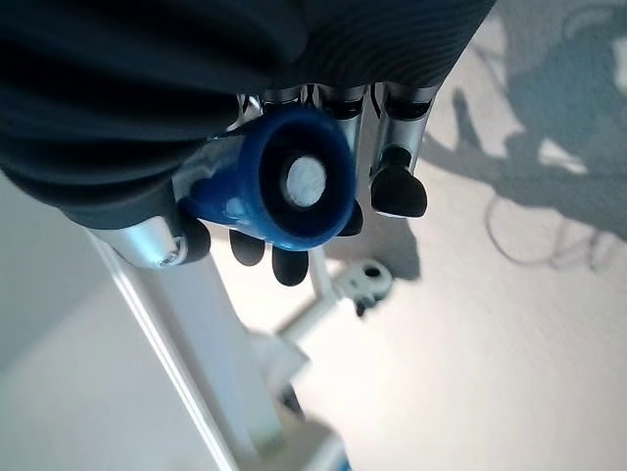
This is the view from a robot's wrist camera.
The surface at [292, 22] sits 5.2 cm from the camera.
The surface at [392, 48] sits 7.7 cm from the camera.
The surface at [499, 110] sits 44.3 cm from the camera.
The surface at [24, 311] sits 14.3 cm from the camera.
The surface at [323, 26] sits 6.5 cm from the camera.
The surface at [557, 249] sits 45.5 cm from the camera.
